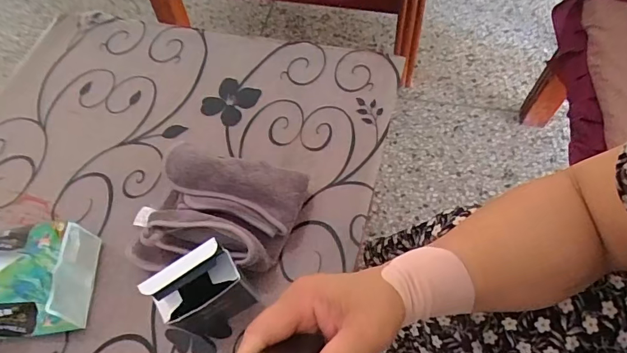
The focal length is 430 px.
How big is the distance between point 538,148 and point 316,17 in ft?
2.249

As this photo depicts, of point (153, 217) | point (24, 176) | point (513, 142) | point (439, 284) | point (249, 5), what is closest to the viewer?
point (439, 284)

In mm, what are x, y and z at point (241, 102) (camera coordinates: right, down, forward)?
(-100, -103, 608)

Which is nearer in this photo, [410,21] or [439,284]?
[439,284]

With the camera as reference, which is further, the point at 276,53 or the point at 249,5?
the point at 249,5

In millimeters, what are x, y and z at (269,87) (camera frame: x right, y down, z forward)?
(-61, -127, 618)

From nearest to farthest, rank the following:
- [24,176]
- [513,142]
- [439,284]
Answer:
[439,284] → [24,176] → [513,142]

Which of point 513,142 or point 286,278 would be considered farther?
point 513,142

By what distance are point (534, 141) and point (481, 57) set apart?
0.294 meters

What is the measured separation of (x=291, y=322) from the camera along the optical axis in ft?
0.837

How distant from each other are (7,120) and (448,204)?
0.803 meters

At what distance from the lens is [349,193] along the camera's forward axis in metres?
0.525

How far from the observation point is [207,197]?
0.490 m

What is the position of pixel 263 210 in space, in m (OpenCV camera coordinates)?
(-0.054, 0.037, 0.474)

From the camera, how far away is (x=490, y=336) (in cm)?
37.0

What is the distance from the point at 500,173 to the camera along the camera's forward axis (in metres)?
0.976

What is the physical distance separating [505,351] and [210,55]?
1.777 feet

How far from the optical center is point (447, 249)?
32.6 cm

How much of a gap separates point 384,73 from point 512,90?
63.9cm

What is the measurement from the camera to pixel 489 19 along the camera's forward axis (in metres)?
1.225

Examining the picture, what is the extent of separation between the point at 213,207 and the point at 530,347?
337 mm

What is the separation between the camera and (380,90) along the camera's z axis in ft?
1.961

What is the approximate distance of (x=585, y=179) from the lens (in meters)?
0.333
